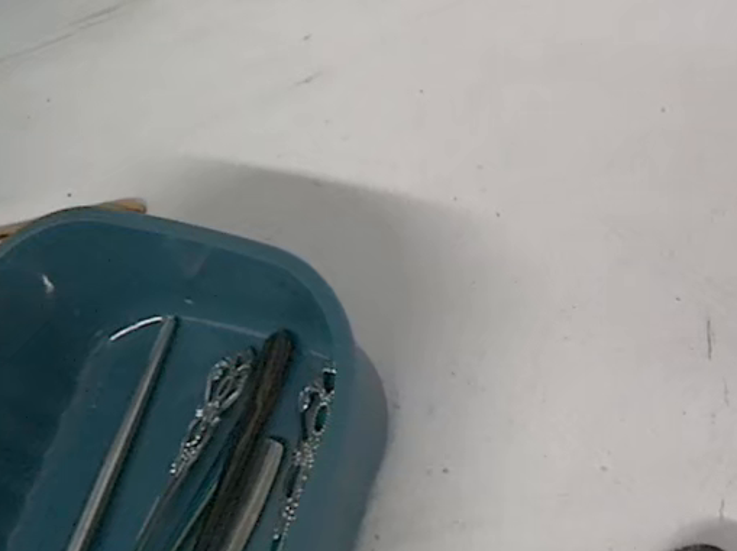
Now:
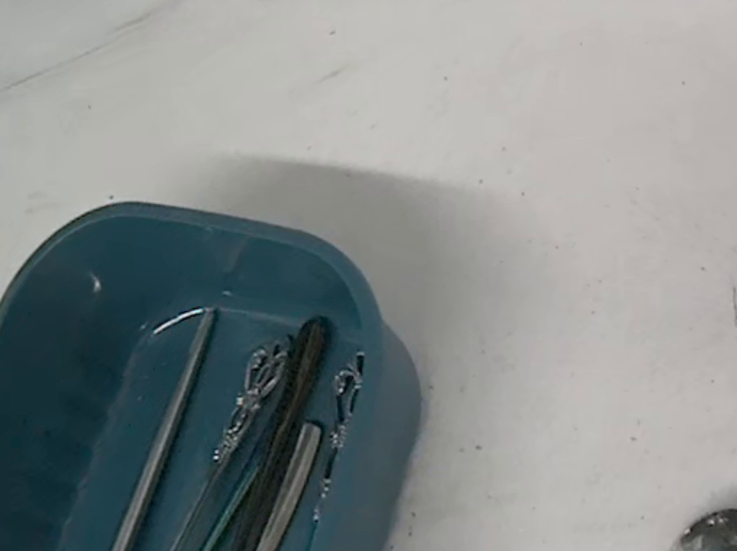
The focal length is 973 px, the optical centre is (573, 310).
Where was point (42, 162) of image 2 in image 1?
out of view
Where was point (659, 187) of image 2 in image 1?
[636, 214]
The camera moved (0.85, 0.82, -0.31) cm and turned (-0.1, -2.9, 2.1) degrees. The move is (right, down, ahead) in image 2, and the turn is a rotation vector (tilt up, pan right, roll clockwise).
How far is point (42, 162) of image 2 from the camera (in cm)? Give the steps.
Match in image 1: out of view, so can't triangulate
Depth by eye ≈ 47.6 cm
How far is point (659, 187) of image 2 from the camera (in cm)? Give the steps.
Match in image 1: (636, 214)
Lens distortion: small, but non-square pixels can throw off triangulation
Depth by eye ≈ 37.8 cm
